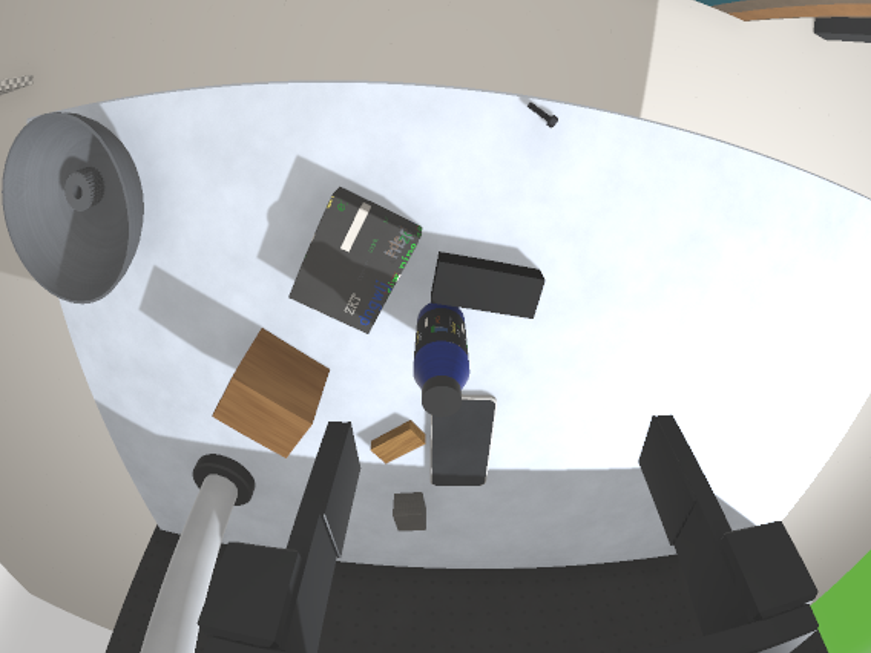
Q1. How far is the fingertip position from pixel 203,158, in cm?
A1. 37.6cm.

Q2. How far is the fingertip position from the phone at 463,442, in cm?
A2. 40.6cm.

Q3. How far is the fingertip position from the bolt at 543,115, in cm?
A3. 30.3cm.

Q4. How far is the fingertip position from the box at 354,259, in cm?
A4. 28.3cm.

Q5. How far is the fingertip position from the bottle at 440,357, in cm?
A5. 23.5cm.

